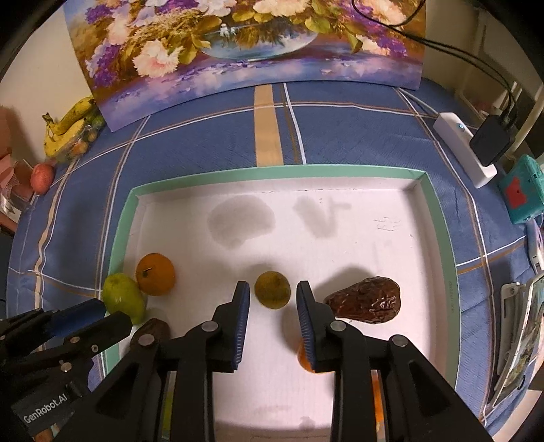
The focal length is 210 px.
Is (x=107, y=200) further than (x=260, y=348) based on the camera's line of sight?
Yes

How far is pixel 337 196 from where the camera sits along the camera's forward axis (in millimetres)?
175

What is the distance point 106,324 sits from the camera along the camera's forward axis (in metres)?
0.088

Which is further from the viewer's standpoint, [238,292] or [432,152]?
[432,152]

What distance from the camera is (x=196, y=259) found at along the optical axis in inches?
6.60

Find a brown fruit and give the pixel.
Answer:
[366, 299]

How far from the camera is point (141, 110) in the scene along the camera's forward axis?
0.261 meters

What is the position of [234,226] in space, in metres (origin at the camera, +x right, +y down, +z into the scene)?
(-0.031, -0.006, 0.175)

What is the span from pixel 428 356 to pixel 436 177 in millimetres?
184

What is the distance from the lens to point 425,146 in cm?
19.1

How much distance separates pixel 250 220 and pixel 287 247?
0.129 feet

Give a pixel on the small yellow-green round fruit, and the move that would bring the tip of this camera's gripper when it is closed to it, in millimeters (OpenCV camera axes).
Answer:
(272, 289), offset (0, 1, 5)

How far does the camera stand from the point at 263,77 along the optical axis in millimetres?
247

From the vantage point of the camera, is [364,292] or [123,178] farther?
[123,178]

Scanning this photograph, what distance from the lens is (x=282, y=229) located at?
0.556 feet

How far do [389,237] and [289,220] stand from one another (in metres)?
0.087

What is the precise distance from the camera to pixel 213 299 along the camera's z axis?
0.506ft

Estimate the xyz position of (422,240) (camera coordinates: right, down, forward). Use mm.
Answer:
(135, 6, 151)

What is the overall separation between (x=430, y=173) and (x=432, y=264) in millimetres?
105
